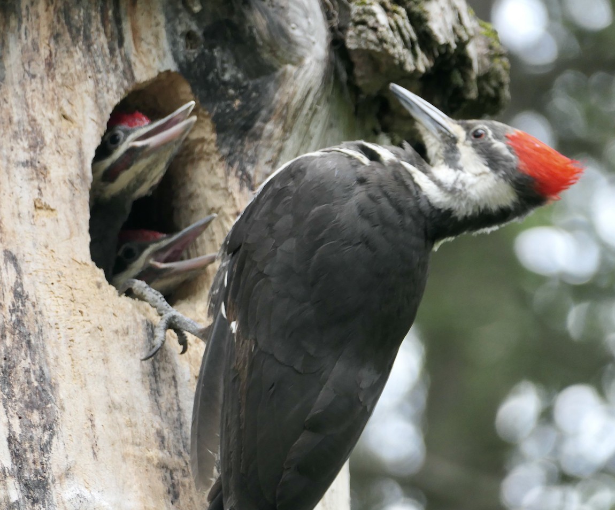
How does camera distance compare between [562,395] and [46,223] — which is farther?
[562,395]

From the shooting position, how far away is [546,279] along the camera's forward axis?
11.0 meters

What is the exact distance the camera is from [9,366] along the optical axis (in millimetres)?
4768

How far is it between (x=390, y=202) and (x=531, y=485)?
228 inches

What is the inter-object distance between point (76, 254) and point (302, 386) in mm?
875

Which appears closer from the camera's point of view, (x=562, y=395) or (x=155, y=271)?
(x=155, y=271)

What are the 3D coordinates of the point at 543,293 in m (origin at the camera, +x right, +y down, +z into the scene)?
(1.53, 0.25, 11.07)

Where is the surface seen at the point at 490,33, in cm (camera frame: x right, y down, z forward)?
(83, -100, 776)

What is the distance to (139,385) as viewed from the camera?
17.5 feet

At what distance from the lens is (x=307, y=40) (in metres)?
6.54

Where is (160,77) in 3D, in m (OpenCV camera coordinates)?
(-0.56, -0.67, 6.51)

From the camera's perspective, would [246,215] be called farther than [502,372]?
No

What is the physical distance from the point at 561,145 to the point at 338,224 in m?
6.02

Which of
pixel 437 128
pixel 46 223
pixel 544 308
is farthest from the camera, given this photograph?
pixel 544 308

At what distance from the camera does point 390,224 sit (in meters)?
5.59

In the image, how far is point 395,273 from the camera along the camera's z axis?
551cm

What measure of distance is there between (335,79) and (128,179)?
948 mm

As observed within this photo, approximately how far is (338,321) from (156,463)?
742mm

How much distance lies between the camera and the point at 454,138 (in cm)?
637

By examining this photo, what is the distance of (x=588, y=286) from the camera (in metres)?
10.7

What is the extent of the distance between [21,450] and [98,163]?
2615 mm

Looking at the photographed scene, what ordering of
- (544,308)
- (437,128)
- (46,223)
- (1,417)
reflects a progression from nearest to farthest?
(1,417), (46,223), (437,128), (544,308)

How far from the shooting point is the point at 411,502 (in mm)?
11551
